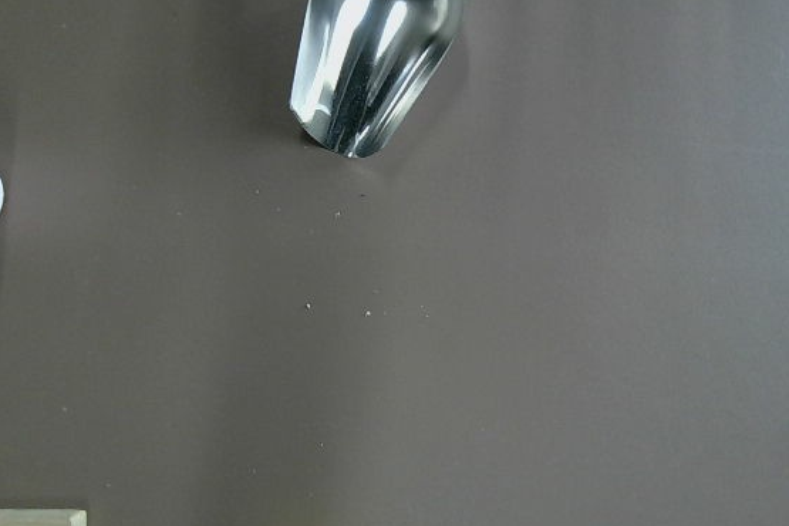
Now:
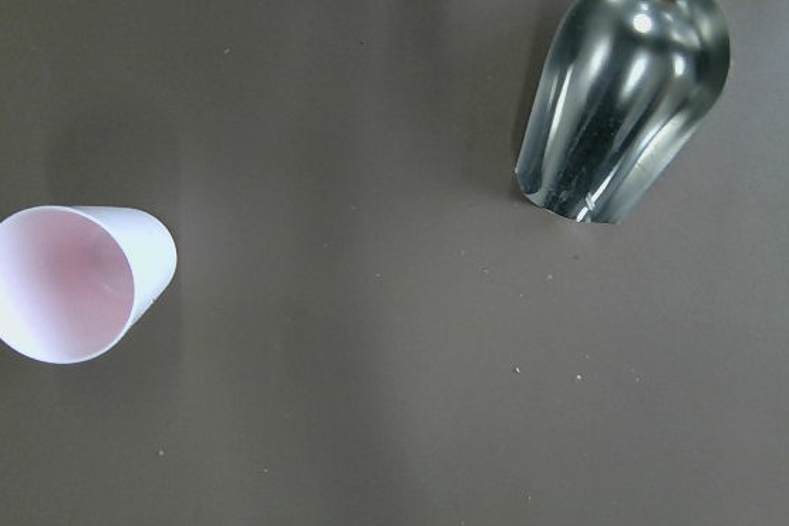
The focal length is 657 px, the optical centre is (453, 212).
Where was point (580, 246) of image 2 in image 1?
[366, 185]
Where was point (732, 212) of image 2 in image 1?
[510, 151]
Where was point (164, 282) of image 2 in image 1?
out of view
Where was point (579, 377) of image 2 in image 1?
[368, 312]
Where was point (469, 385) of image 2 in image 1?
[262, 322]
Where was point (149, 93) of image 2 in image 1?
[0, 60]
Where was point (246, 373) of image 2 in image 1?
[56, 308]
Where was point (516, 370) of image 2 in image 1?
[307, 307]
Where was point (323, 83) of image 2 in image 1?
[140, 47]
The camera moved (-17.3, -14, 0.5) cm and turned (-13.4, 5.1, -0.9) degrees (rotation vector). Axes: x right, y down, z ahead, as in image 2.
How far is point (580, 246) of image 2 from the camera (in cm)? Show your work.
In image 1: (366, 185)
Lens distortion: small
With the camera's turn undone = (366, 185) rotated by (13.4, -5.1, 0.9) degrees = (302, 23)
Disparity in x = 302 - 580 = -278 px
Pixels from centre = 302 - 453 = -151 px
Depth = (focal length · move right - pixels from centre · move ahead) / disparity = (657 · (-17.3) - (-151) · 0.5) / (-278) = (-11366.1 - (-75.5)) / (-278) = -11290.6 / (-278) = 40.6 cm
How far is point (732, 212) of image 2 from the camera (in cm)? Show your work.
In image 1: (510, 151)
Lens distortion: small
With the camera's turn undone = (510, 151) rotated by (13.4, -5.1, 0.9) degrees = (455, -9)
Disparity in x = 455 - 732 = -277 px
Pixels from centre = 455 - 453 = 2 px
Depth = (focal length · move right - pixels from centre · move ahead) / disparity = (657 · (-17.3) - 2 · 0.5) / (-277) = (-11366.1 - 1) / (-277) = -11367.1 / (-277) = 41.0 cm
